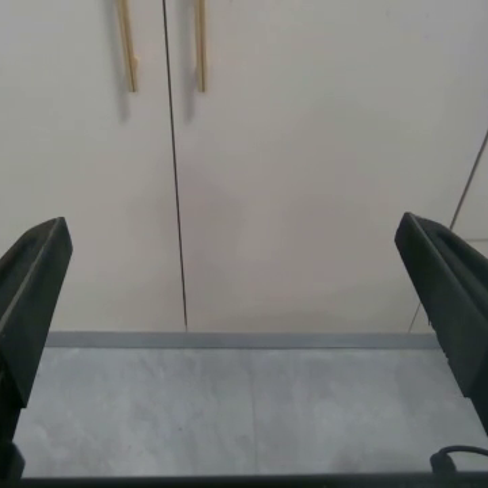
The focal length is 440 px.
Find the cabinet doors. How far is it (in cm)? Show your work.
Pixel: (315, 161)
Edges: (178, 166), (471, 166)
Span in pixels = 471 - 178 = 293 px
Real span: about 39.2 cm
Distance = focal length * real span / span in pixels = 440 * 39.2 / 293 = 58.9 cm
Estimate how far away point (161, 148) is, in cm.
58.2
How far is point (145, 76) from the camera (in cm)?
52.6
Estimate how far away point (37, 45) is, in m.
0.508
